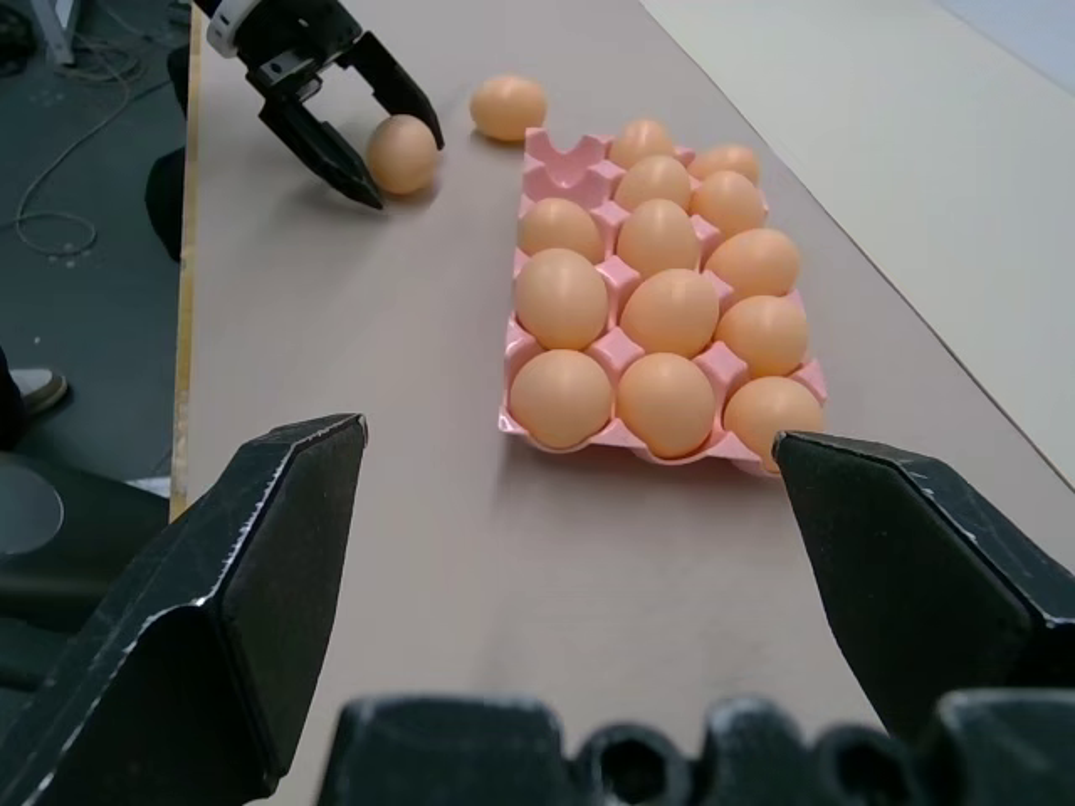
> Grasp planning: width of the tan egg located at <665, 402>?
0.041 metres
